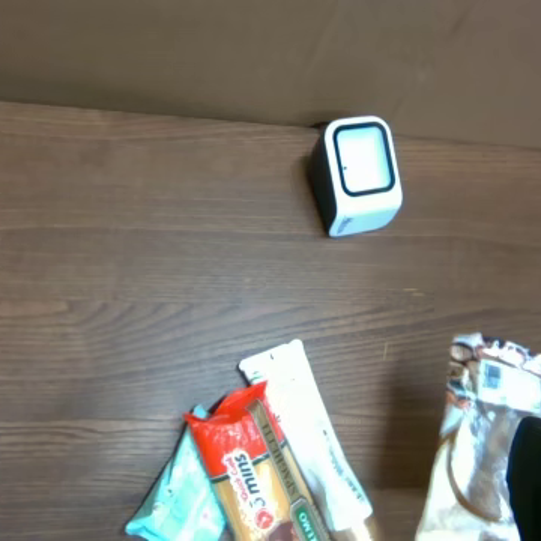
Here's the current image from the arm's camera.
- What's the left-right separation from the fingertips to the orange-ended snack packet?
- The left/right gap between the gripper fingers and the orange-ended snack packet measures 1.5cm right.
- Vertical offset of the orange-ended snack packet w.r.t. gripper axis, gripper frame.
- The up/down move of the end effector in its own frame that lines it up with the orange-ended snack packet is 30.7cm down.
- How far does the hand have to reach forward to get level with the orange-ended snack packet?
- The remaining forward travel before the fingers are even with the orange-ended snack packet is 24.7cm.
